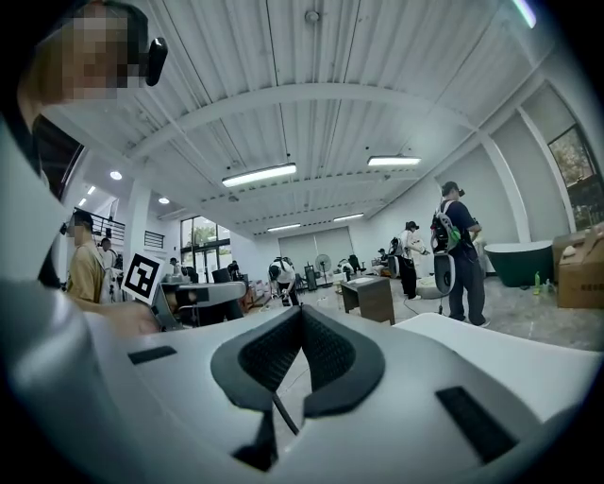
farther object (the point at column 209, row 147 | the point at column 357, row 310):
point at column 357, row 310
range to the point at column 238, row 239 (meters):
5.48
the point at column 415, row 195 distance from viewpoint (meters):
3.38
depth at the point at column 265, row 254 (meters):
5.42
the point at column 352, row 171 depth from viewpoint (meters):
2.86
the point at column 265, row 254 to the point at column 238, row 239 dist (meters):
1.31
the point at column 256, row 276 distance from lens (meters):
5.44
